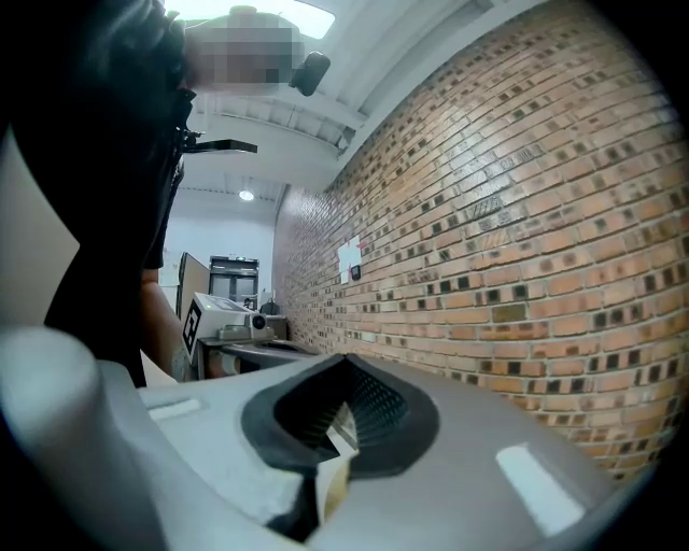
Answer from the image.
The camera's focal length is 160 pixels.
### distance camera the point at x=370, y=292
[m]
0.98 m

### I'd like to know which is nearer the camera: the point at x=435, y=287 or the point at x=211, y=239.
The point at x=435, y=287

### distance from the point at x=324, y=268 to the point at x=275, y=210 in m?
5.44 m

### how far the point at x=211, y=239 from the point at x=370, y=292
[m]
6.29 m

### Work out how far the point at x=275, y=210 is from the camera's viewpoint. [m]
5.75 m

### Depth of the point at x=324, y=268 from the viewer in m?
1.59 m

### what is distance of the point at x=284, y=271 to the camera
[m]
3.41 m

### how far away is the point at x=489, y=273 from the camera in this shot
[m]
0.45 m

